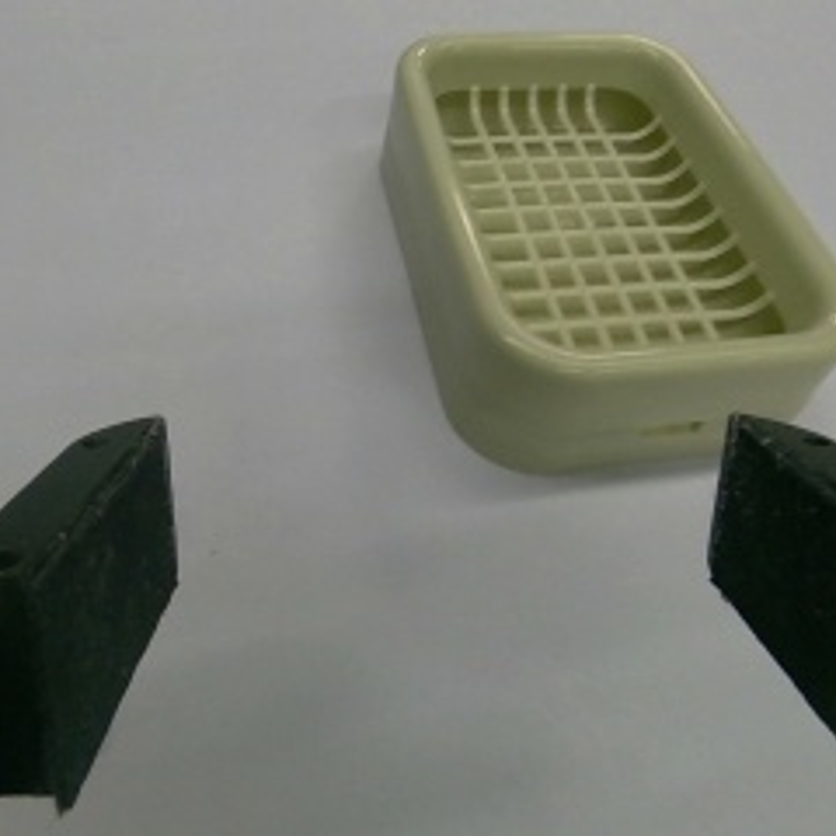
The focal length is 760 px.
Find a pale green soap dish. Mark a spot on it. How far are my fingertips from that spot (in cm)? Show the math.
Where the fingertips would meet: at (434, 461), depth ≈ 11.2 cm
Pale green soap dish: at (635, 294), depth ≈ 17.9 cm
Forward = object depth - fingertip depth = 17.9 - 11.2 = 6.7 cm
Right of the fingertips ≈ 5.4 cm
Down from the fingertips ≈ -3.6 cm
Straight-line distance = sqrt(forward^2 + right^2 + down^2) = sqrt(6.7^2 + 5.4^2 + (-3.6)^2) = 9.3 cm
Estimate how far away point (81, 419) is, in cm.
16.6
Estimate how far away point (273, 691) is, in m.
0.136
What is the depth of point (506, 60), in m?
0.211
